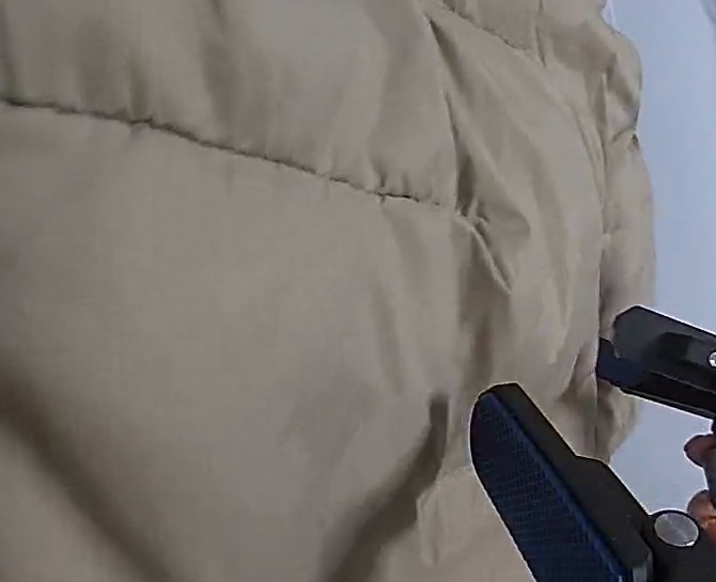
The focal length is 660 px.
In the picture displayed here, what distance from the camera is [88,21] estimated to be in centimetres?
6.7

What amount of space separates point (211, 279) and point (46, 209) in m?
0.023

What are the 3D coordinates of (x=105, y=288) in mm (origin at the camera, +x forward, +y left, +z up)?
(68, 27, 0)

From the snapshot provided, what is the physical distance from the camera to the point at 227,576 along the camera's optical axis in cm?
8.6

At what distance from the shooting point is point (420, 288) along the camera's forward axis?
12.2 centimetres

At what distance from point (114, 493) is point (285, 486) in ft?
0.098

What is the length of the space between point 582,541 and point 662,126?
1.580 metres

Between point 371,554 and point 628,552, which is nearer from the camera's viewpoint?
point 628,552

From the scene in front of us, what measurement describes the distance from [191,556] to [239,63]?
0.217 feet

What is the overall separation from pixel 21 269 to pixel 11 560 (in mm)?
34

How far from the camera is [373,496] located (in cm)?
11.3

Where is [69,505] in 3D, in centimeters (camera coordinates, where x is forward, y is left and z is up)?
(6.9, 3.2, -2.6)

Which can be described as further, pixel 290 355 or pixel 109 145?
pixel 290 355

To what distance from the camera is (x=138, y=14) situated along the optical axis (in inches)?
2.82

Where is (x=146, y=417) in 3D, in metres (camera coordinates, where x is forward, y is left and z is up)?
(0.073, 0.024, -0.015)

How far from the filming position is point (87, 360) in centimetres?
6.7

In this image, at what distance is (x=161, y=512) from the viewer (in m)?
0.076

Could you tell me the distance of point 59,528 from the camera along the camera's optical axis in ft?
0.223

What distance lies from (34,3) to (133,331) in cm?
3.9

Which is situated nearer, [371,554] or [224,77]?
[224,77]

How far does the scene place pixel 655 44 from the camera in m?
1.416
